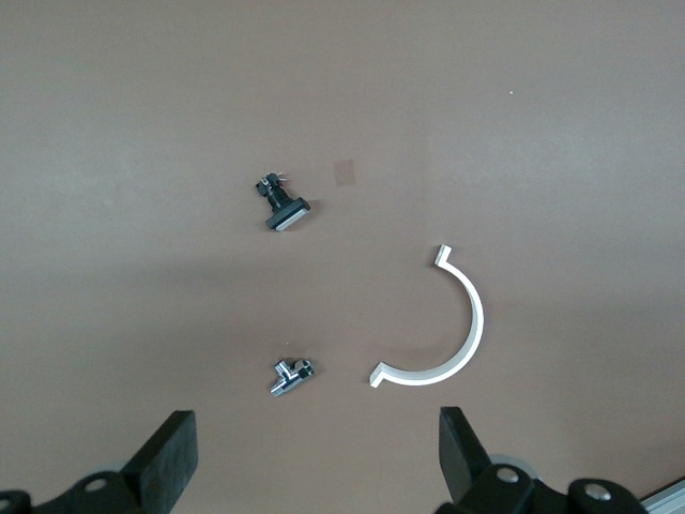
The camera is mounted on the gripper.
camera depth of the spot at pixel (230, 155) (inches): 19.7
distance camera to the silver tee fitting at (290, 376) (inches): 20.3
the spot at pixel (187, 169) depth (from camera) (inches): 19.8
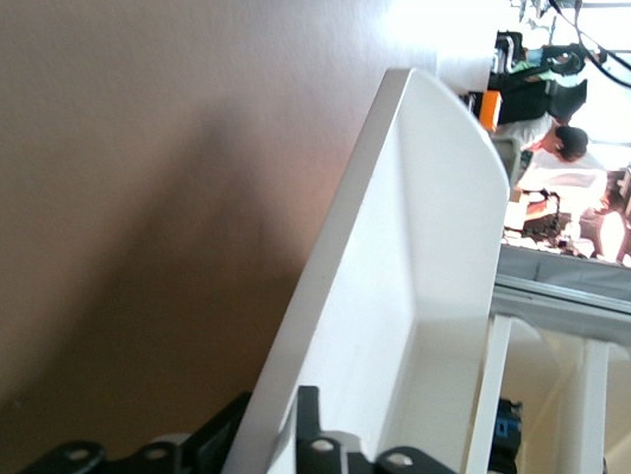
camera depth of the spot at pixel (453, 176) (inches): 11.3
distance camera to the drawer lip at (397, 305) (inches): 12.6
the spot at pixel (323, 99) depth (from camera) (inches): 13.6
